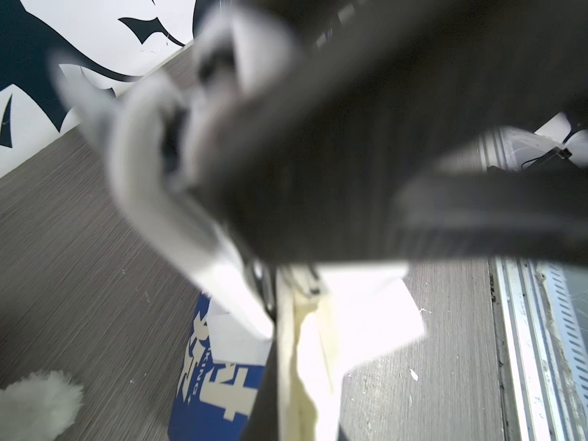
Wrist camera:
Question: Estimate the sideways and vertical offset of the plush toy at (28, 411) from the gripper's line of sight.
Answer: left by 20.6 cm; down by 13.3 cm

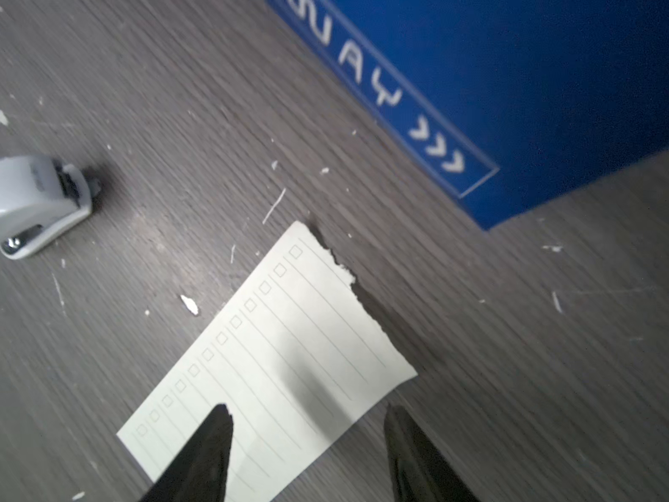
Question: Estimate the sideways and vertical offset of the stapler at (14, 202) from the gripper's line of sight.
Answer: left by 11.6 cm; up by 5.7 cm

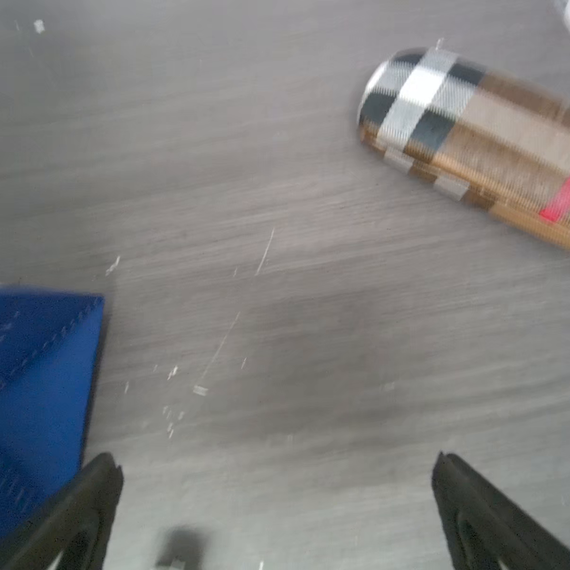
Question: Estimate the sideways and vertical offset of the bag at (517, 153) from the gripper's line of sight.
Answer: right by 11.5 cm; up by 7.3 cm

